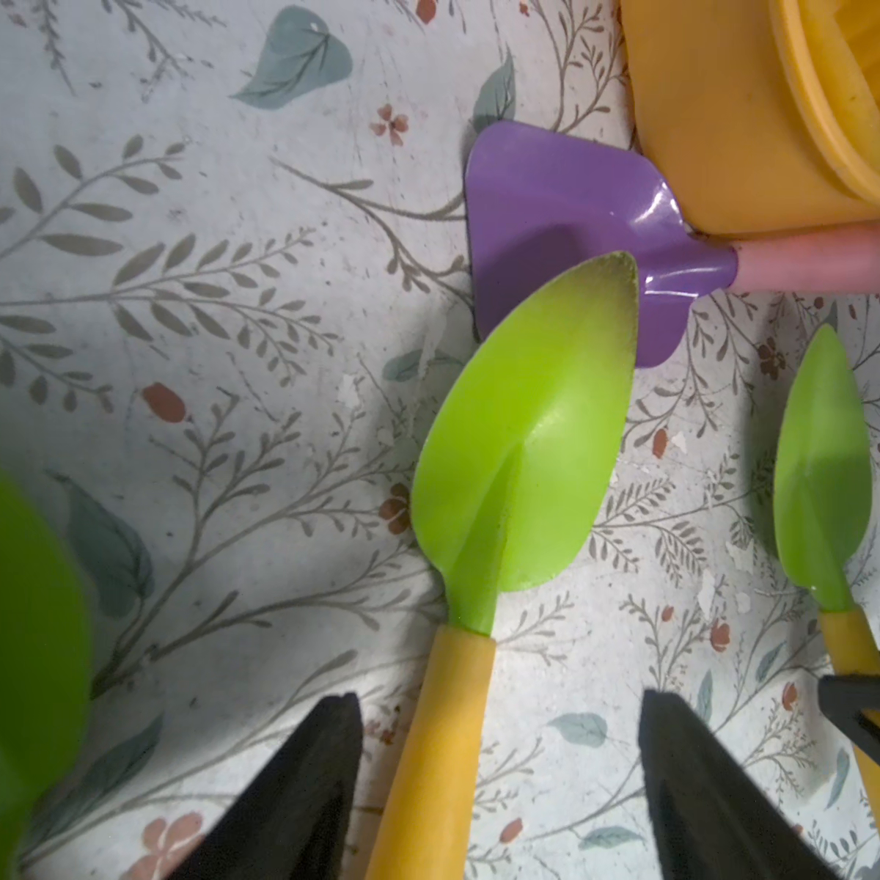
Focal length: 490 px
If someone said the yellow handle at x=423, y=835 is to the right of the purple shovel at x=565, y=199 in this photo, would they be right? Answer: no
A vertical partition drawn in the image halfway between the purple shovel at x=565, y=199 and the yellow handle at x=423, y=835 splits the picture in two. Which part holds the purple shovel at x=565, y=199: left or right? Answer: right
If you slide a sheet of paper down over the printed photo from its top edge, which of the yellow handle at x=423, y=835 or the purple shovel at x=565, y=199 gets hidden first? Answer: the purple shovel
